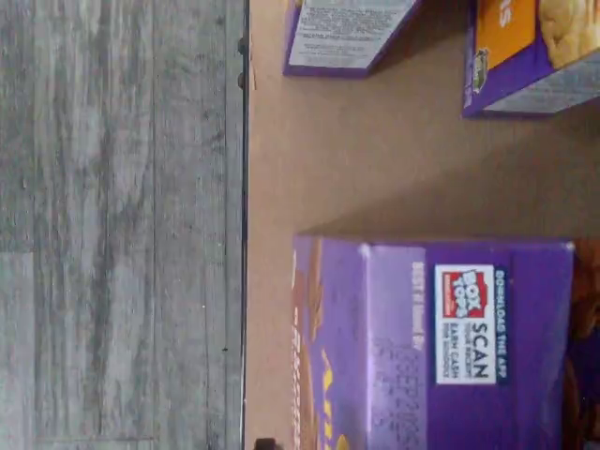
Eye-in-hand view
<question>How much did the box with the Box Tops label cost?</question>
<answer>Can't tell from the photo.</answer>
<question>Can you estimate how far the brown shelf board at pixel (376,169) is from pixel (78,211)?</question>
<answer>roughly 19.7 cm</answer>
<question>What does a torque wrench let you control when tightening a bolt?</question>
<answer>It lets you control how much turning force is applied to the bolt.</answer>
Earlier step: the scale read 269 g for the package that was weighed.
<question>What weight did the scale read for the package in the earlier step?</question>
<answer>269 g</answer>
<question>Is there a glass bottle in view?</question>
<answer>No, there isn't.</answer>
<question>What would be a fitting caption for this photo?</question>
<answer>Purple snack boxes sit on a brown surface beside a grey wood-look floor.</answer>
